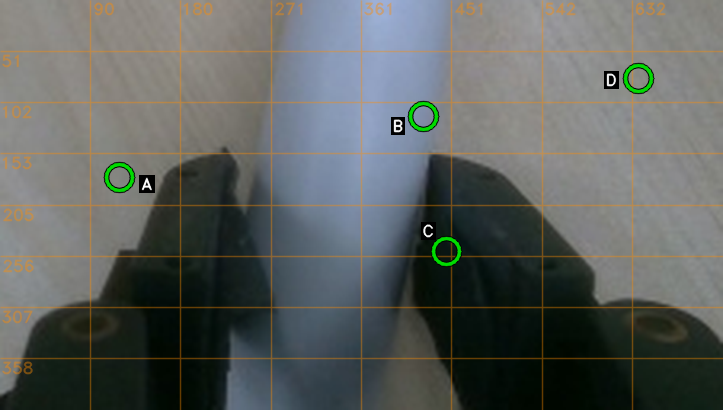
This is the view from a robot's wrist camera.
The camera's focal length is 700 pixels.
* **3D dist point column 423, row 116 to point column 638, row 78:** 5.0 cm
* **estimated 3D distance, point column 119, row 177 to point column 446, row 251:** 6.1 cm
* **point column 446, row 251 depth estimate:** 9.0 cm
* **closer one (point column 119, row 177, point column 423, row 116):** point column 423, row 116
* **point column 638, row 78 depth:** 12.3 cm
